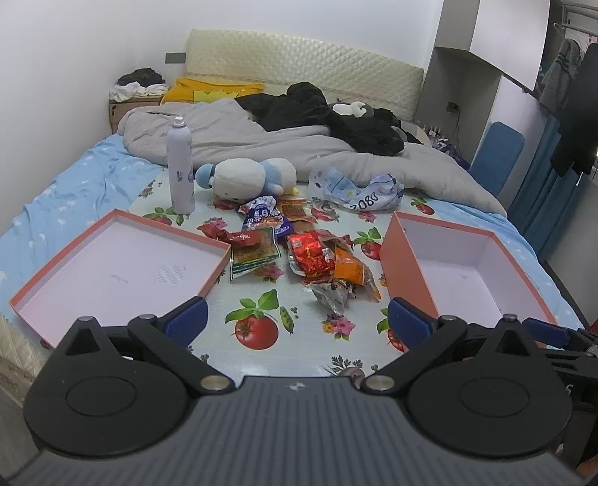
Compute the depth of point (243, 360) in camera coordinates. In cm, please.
Close to 37.4 cm.
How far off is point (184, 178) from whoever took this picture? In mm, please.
I'd say 592 mm.
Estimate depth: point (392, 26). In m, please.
1.632 m or so.
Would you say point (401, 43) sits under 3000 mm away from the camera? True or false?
True.
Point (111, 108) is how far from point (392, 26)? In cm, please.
Estimated: 217.2 cm.
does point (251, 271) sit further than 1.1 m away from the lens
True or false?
False.
